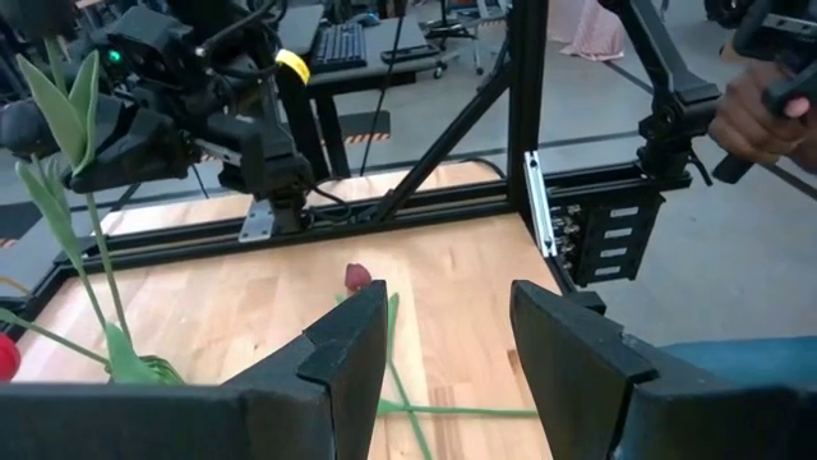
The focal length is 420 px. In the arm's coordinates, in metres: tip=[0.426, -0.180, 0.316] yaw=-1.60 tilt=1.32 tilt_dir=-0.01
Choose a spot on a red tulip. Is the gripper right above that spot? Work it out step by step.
Red tulip: pixel (355, 276)
Where the gripper would land: below the picture
Error right in the picture: about -0.109 m
Error up in the picture: about 0.339 m
Picture right, in the arm's axes = (cos(yaw), sin(yaw)) = (cos(-1.60), sin(-1.60)) = (-0.029, -1.000)
Picture up, in the arm's axes = (-sin(yaw), cos(yaw)) = (1.000, -0.029)
Move = error right * picture right + error up * picture up = -0.109 * (-0.029, -1.000) + 0.339 * (1.000, -0.029) = (0.342, 0.099) m
Target = tip + move = (0.426, -0.180) + (0.342, 0.099) = (0.768, -0.081) m
Length of the move = sqrt(0.342^2 + 0.099^2) = 0.356 m
Lined up (within 0.02 m)? 0.356 >= 0.02, so no
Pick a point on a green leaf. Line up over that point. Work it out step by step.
Green leaf: pixel (55, 106)
Where the gripper would land: below the picture
Error right in the picture: about -0.230 m
Error up in the picture: about 0.173 m
Picture right, in the arm's axes = (cos(yaw), sin(yaw)) = (cos(-1.60), sin(-1.60)) = (-0.029, -1.000)
Picture up, in the arm's axes = (-sin(yaw), cos(yaw)) = (1.000, -0.029)
Move = error right * picture right + error up * picture up = -0.230 * (-0.029, -1.000) + 0.173 * (1.000, -0.029) = (0.180, 0.225) m
Target = tip + move = (0.426, -0.180) + (0.180, 0.225) = (0.606, 0.045) m
Length of the move = sqrt(0.180^2 + 0.225^2) = 0.288 m
Lined up to begin with (within 0.02 m)? 0.288 >= 0.02, so no
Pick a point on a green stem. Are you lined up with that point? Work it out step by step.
Green stem: pixel (55, 50)
Where the gripper would land: below the picture
Error right in the picture: about -0.229 m
Error up in the picture: about 0.194 m
Picture right, in the arm's axes = (cos(yaw), sin(yaw)) = (cos(-1.60), sin(-1.60)) = (-0.029, -1.000)
Picture up, in the arm's axes = (-sin(yaw), cos(yaw)) = (1.000, -0.029)
Move = error right * picture right + error up * picture up = -0.229 * (-0.029, -1.000) + 0.194 * (1.000, -0.029) = (0.201, 0.223) m
Target = tip + move = (0.426, -0.180) + (0.201, 0.223) = (0.627, 0.043) m
Length of the move = sqrt(0.201^2 + 0.223^2) = 0.300 m
Lined up (within 0.02 m)? 0.300 >= 0.02, so no
